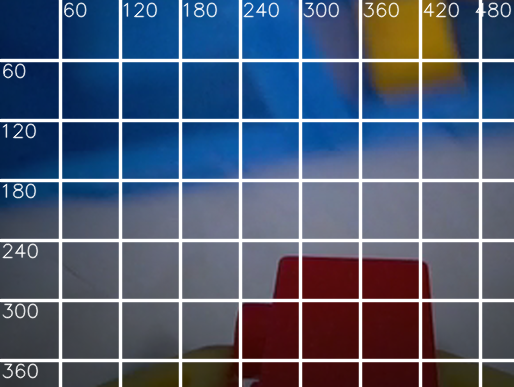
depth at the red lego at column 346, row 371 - 7.4 centimeters
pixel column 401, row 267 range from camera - 8.4 centimeters
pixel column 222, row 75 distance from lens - 31.9 centimeters
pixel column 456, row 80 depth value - 25.4 centimeters
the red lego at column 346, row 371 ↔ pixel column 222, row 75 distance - 25.6 centimeters
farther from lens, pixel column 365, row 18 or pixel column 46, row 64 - pixel column 46, row 64
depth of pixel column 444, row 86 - 25.5 centimeters
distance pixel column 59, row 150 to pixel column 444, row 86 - 18.3 centimeters
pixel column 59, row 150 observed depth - 33.6 centimeters
